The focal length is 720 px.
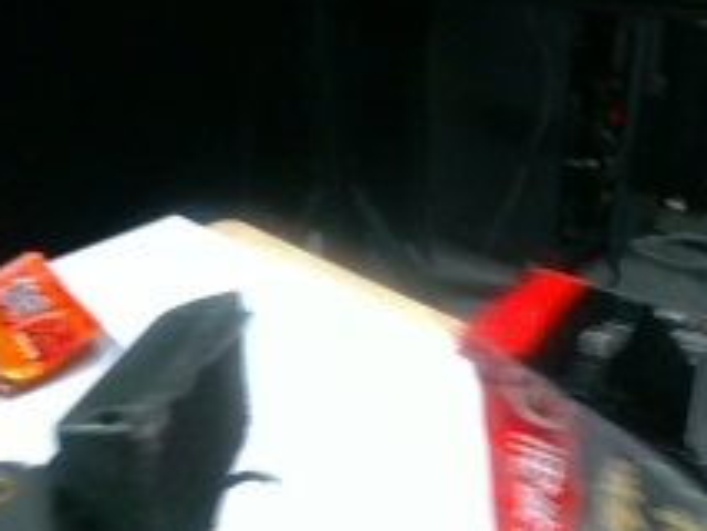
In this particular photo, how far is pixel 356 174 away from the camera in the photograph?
1800 millimetres

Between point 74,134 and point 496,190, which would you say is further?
point 496,190

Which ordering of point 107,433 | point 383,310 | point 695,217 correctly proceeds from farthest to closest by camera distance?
point 695,217 > point 383,310 > point 107,433

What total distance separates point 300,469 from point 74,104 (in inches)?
44.22

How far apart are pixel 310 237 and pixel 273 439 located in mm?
1377

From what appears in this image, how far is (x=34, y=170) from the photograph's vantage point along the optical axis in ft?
4.44

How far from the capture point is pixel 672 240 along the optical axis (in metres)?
2.03

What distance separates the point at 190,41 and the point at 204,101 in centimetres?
12.5

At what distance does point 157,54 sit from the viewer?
1.47m

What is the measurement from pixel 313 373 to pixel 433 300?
1.26m

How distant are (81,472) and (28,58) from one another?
1.38 meters

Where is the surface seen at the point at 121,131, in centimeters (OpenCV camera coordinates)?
(-45.0, -26.0, 145.8)

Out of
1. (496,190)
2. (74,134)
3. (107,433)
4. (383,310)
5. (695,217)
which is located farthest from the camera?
(695,217)

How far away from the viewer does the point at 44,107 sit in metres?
1.34

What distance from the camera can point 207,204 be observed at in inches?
65.47

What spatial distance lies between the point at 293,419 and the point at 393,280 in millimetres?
1353

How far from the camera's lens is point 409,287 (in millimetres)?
1798

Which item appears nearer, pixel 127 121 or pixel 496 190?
pixel 127 121

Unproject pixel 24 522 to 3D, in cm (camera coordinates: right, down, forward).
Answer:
(-2.7, 2.2, 6.1)

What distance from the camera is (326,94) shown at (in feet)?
5.45

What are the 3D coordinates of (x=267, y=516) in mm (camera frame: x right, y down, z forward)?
(-49, 145, 412)

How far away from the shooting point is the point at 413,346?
556 mm

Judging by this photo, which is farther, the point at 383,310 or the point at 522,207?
the point at 522,207
